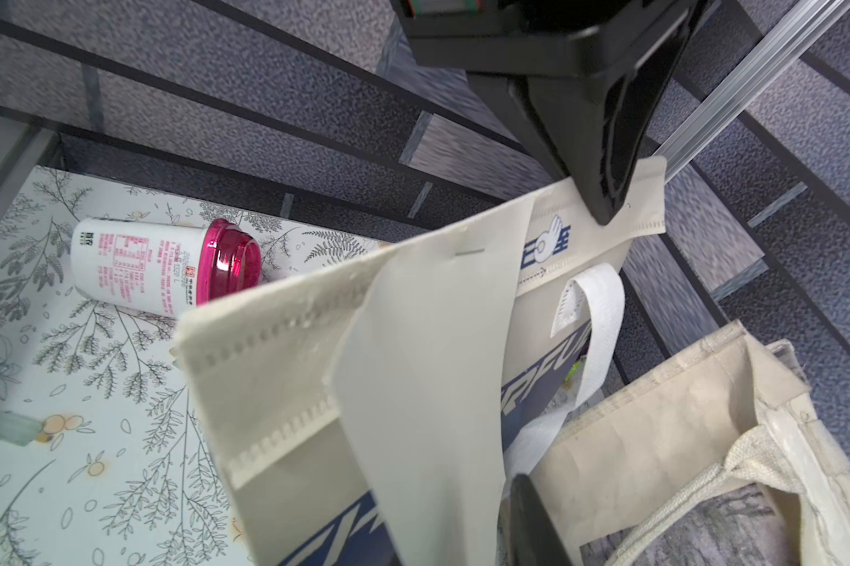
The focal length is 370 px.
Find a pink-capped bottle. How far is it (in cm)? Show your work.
Position in the image: (159, 268)
Edge pixels: (165, 315), (166, 224)
Apparent size = √((166 - 165)² + (315 - 224)²) = 91 px
True size ≈ 7.2 cm
Distance = focal length × true size / apparent size = 370 × 7.2 / 91 = 29.3 cm
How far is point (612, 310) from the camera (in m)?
0.168
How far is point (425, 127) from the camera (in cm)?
46.7
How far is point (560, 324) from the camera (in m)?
0.163
